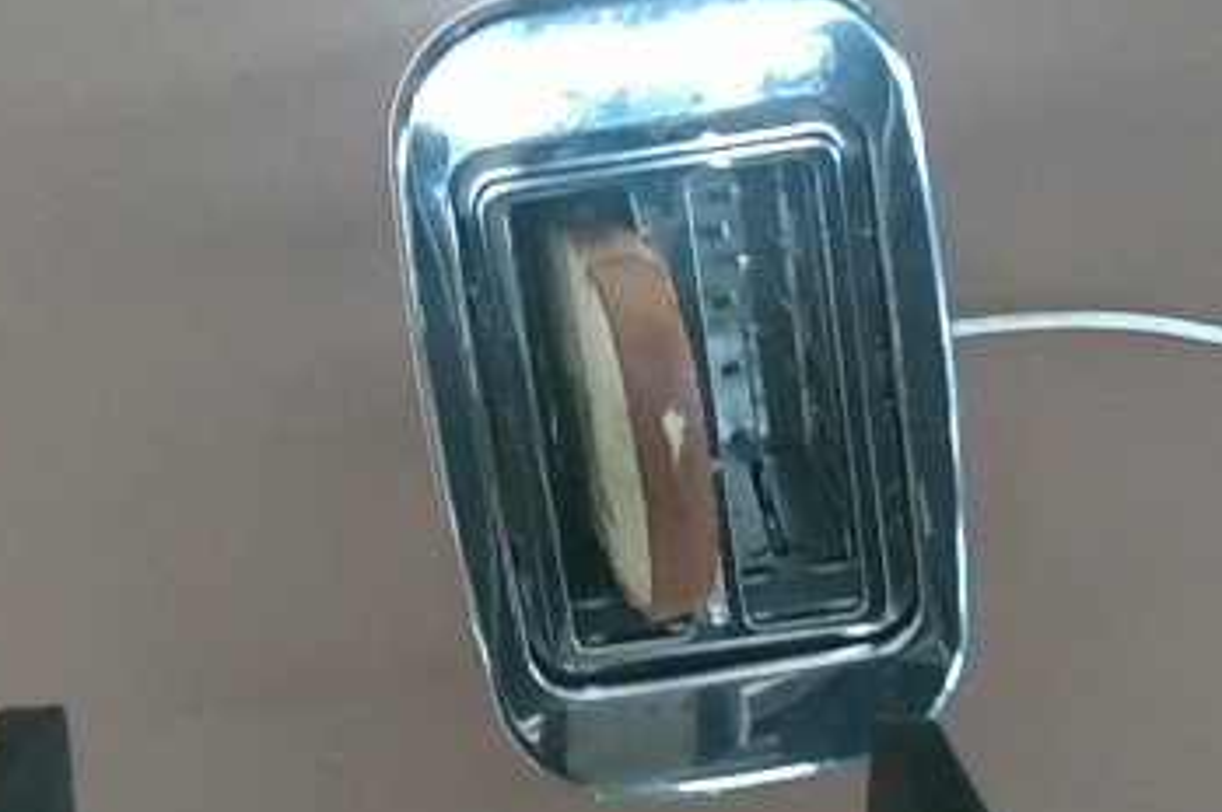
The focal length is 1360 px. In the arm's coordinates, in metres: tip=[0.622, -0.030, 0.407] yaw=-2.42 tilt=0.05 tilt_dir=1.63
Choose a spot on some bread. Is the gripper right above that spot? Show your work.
Bread: at (625, 351)
Spot straight below the gripper: (554, 335)
Error right in the image ≈ 0.019 m
Error up in the image ≈ 0.007 m
Image right, in the arm's axes = (cos(yaw), sin(yaw)) = (cos(-2.42), sin(-2.42)) = (-0.751, -0.661)
Image up, in the arm's axes = (-sin(yaw), cos(yaw)) = (0.661, -0.751)
Move = error right × image right + error up × image up = 0.019 × (-0.751, -0.661) + 0.007 × (0.661, -0.751) = (-0.010, -0.018) m
Target = tip + move = (0.622, -0.030) + (-0.010, -0.018) = (0.612, -0.048) m
Distance to move = √((-0.010)² + (-0.018)²) = 0.021 m
Lined up (within 0.02 m)? 0.021 ≥ 0.02, so no
